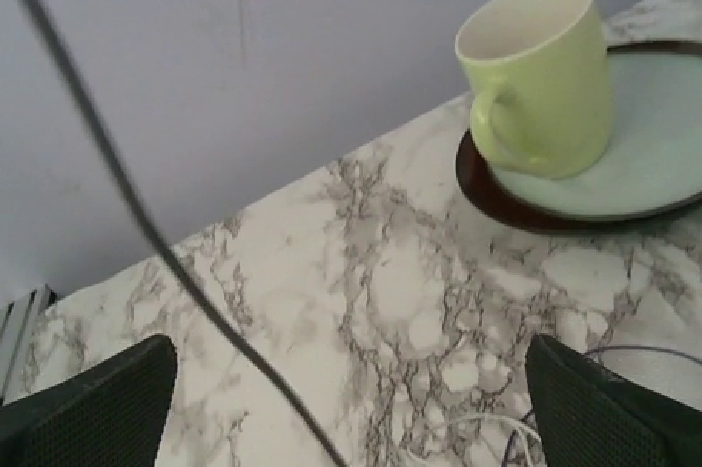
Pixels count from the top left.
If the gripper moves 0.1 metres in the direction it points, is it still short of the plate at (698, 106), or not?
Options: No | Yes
Yes
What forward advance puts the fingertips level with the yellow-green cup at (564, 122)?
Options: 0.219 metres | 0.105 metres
0.219 metres
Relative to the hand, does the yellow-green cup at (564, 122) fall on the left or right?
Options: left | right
right
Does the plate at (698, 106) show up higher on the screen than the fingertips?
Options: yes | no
yes
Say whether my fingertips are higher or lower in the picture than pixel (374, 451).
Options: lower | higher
higher
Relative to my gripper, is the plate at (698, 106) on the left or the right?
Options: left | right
right
